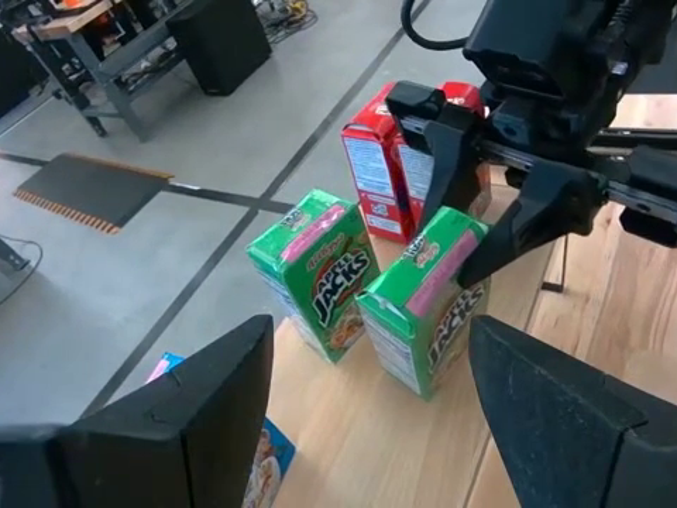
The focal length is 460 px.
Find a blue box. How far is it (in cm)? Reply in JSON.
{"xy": [274, 453], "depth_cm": 30.9}
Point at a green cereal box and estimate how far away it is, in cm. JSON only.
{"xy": [312, 253], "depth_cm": 29.9}
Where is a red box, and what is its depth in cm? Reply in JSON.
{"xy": [368, 133], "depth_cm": 35.4}
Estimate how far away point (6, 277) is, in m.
2.628
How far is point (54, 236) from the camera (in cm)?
278.7
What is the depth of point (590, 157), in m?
0.237
